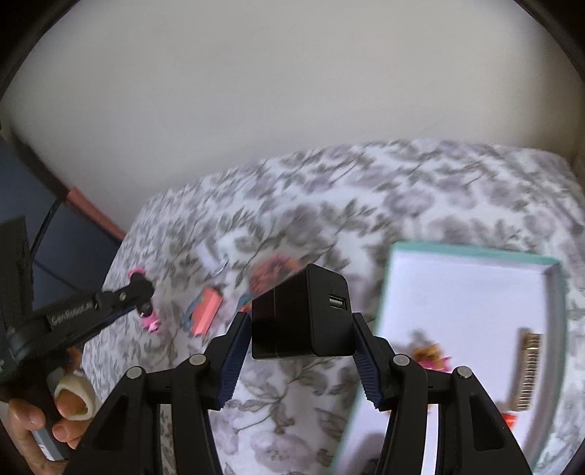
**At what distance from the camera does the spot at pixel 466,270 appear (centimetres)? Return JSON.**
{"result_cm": 19.6}

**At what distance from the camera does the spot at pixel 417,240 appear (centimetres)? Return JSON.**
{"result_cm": 24.1}

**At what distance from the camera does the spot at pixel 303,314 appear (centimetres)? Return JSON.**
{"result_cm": 9.3}

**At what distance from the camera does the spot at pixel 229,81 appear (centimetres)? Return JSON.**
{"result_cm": 32.7}

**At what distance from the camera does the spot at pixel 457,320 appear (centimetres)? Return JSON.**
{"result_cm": 17.9}

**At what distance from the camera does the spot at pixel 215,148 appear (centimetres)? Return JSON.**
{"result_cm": 49.1}

